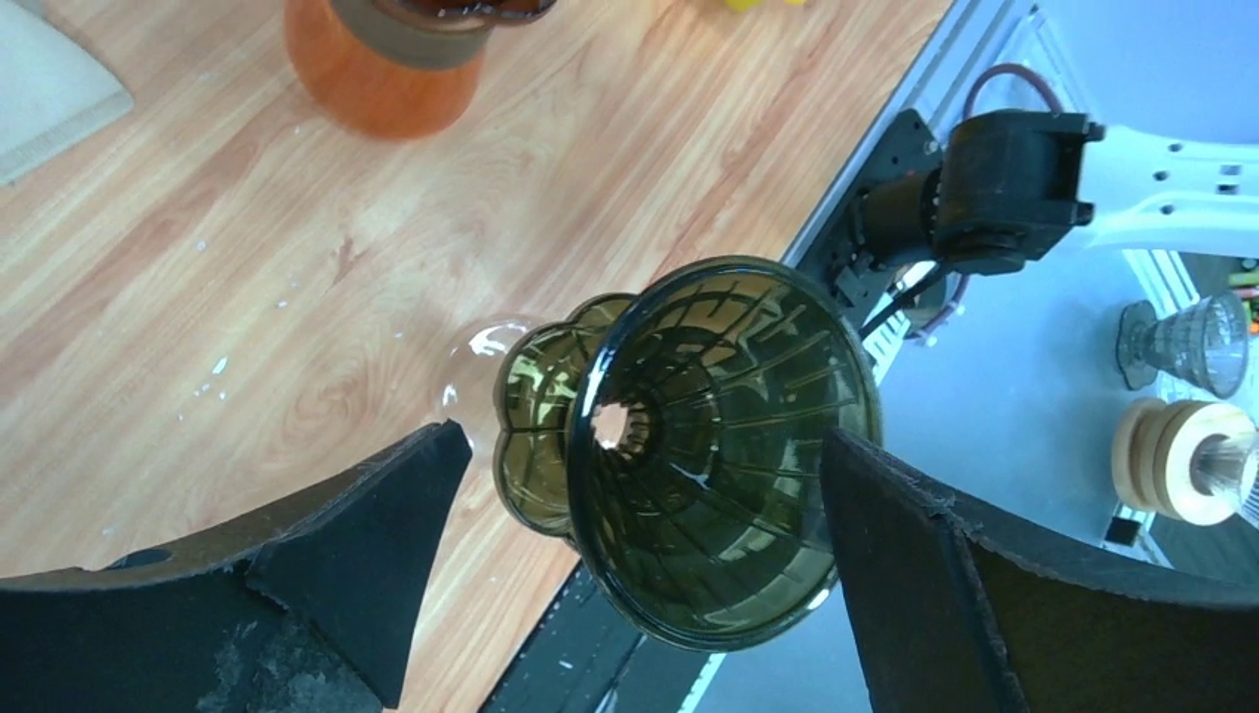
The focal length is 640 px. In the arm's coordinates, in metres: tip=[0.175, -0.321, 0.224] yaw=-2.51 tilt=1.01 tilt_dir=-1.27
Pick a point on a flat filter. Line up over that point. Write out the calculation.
Flat filter: at (52, 82)
Spot straight below the gripper: (546, 422)
Error right in the picture: about -0.161 m
Error up in the picture: about 0.129 m
Picture right, in the arm's axes = (cos(yaw), sin(yaw)) = (cos(-2.51), sin(-2.51)) = (-0.807, -0.590)
Picture up, in the arm's axes = (-sin(yaw), cos(yaw)) = (0.590, -0.807)
Move = error right * picture right + error up * picture up = -0.161 * (-0.807, -0.590) + 0.129 * (0.590, -0.807) = (0.206, -0.009) m
New position = tip + move = (0.175, -0.321) + (0.206, -0.009) = (0.381, -0.330) m
Distance to move = sqrt(0.206^2 + (-0.009)^2) = 0.206 m
Lined up before moving (within 0.02 m)? 0.206 >= 0.02, so no
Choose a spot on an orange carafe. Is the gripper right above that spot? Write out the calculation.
Orange carafe: at (379, 82)
Spot straight below the gripper: (546, 422)
Error right in the picture: about -0.044 m
Error up in the picture: about 0.140 m
Picture right, in the arm's axes = (cos(yaw), sin(yaw)) = (cos(-2.51), sin(-2.51)) = (-0.807, -0.590)
Picture up, in the arm's axes = (-sin(yaw), cos(yaw)) = (0.590, -0.807)
Move = error right * picture right + error up * picture up = -0.044 * (-0.807, -0.590) + 0.140 * (0.590, -0.807) = (0.118, -0.087) m
New position = tip + move = (0.175, -0.321) + (0.118, -0.087) = (0.293, -0.408) m
Distance to move = sqrt(0.118^2 + (-0.087)^2) = 0.147 m
Lined up (within 0.02 m)? 0.147 >= 0.02, so no
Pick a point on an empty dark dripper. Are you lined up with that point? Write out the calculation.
Empty dark dripper: at (714, 446)
Spot straight below the gripper: (546, 422)
Error right in the picture: about 0.062 m
Error up in the picture: about -0.010 m
Picture right, in the arm's axes = (cos(yaw), sin(yaw)) = (cos(-2.51), sin(-2.51)) = (-0.807, -0.590)
Picture up, in the arm's axes = (-sin(yaw), cos(yaw)) = (0.590, -0.807)
Move = error right * picture right + error up * picture up = 0.062 * (-0.807, -0.590) + (-0.010) * (0.590, -0.807) = (-0.056, -0.029) m
New position = tip + move = (0.175, -0.321) + (-0.056, -0.029) = (0.119, -0.350) m
Distance to move = sqrt((-0.056)^2 + (-0.029)^2) = 0.063 m
Lined up (within 0.02 m)? 0.063 >= 0.02, so no
